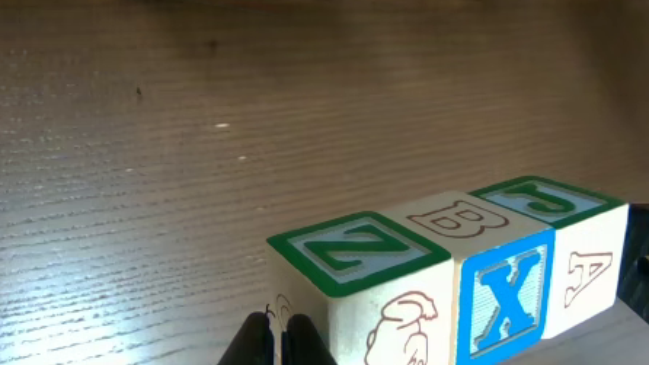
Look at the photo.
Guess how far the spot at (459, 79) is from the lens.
Roughly 276 mm.
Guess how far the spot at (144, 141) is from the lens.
Roughly 189 mm.
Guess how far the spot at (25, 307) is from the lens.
Roughly 177 mm.
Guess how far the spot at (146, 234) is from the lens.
Roughly 197 mm.
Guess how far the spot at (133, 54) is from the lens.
Roughly 181 mm.
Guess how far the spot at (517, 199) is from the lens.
Roughly 126 mm.
